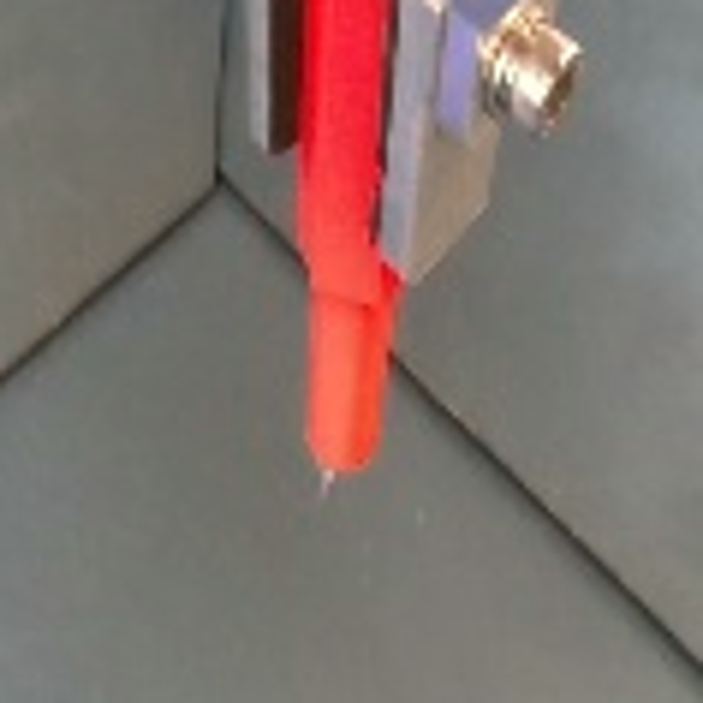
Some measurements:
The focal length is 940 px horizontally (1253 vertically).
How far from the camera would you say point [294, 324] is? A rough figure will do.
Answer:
47 cm, roughly.
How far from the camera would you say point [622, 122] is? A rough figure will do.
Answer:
39 cm, roughly.
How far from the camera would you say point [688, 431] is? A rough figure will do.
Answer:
39 cm, roughly.
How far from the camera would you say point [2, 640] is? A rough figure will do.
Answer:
38 cm, roughly.
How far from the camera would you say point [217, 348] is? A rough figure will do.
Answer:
46 cm, roughly.
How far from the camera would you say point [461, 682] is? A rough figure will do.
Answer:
38 cm, roughly.
